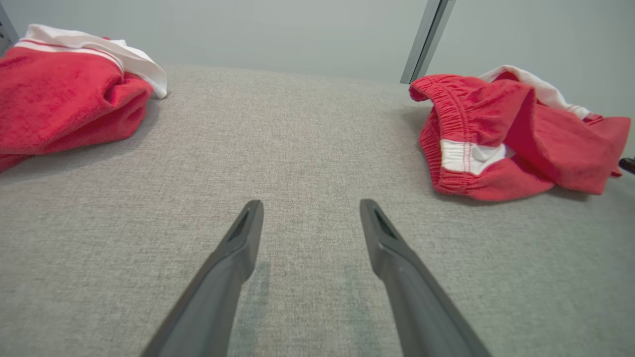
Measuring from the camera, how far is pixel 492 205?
0.182 m

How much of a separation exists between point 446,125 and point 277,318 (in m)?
0.164

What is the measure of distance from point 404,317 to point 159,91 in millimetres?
277

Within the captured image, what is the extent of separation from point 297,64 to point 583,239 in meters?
0.590

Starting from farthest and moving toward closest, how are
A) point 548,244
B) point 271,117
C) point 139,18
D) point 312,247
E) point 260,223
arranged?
point 139,18 → point 271,117 → point 548,244 → point 312,247 → point 260,223

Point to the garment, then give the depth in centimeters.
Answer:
[495,134], 16.0 centimeters

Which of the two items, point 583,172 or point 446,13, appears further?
point 446,13

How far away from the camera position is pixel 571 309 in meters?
0.133

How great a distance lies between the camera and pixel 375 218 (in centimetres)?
9.0

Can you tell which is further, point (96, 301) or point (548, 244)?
point (548, 244)

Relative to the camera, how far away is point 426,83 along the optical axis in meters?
0.205

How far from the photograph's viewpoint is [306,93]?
0.292 metres

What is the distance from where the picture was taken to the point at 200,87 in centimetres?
27.8

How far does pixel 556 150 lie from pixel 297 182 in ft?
0.655

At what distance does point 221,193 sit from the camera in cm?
16.1

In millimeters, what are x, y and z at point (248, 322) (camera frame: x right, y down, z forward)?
(-31, 70, 113)

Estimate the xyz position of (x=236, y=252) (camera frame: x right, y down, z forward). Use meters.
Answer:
(-0.025, 0.025, 0.077)

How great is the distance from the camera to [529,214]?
181 millimetres
